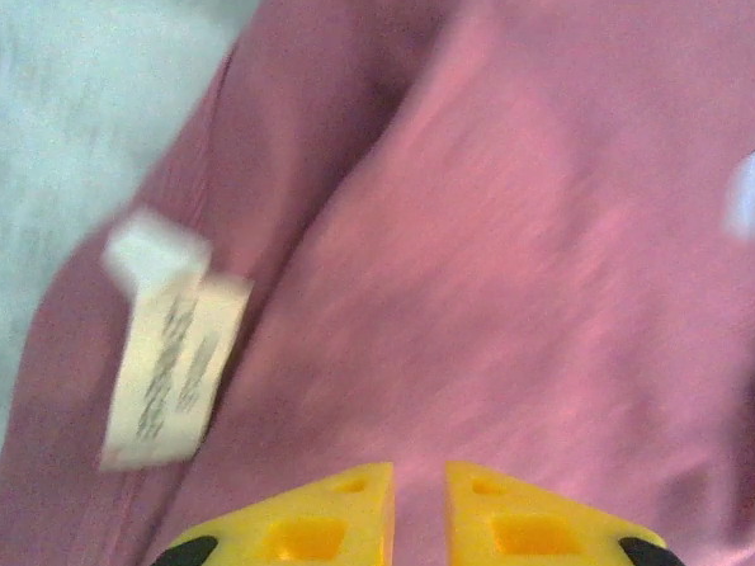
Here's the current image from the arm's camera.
Q1. Camera view: the white care label at pixel (170, 364) left or right of the gripper?
A1. From what I can see, left.

Q2. Which vertical way does the arm shift, in its camera's picture, to aim straight at the white care label at pixel (170, 364)?
A2. The answer is up.

